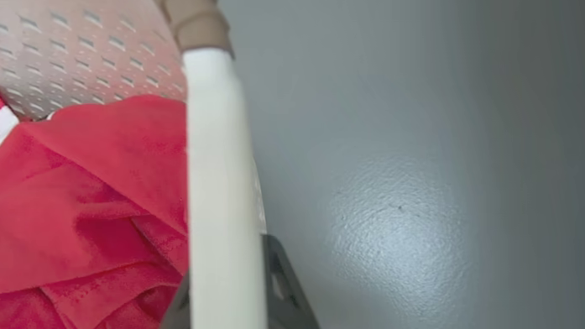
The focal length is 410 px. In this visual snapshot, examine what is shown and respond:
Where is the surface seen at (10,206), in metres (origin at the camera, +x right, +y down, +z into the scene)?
(-0.104, 0.015, 0.137)

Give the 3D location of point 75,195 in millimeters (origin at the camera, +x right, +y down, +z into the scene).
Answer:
(-79, 11, 140)

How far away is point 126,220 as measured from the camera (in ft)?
0.477

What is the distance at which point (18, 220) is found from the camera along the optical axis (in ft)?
0.445

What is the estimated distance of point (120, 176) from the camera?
14.1 cm

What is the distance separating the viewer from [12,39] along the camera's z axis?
14.6 cm

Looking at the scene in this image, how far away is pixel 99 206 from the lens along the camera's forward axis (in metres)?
0.138

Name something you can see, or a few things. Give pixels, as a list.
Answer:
- bar (215, 249)

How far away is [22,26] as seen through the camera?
140mm

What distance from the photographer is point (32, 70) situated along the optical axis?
0.529 feet

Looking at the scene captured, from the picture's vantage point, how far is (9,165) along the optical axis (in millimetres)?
150
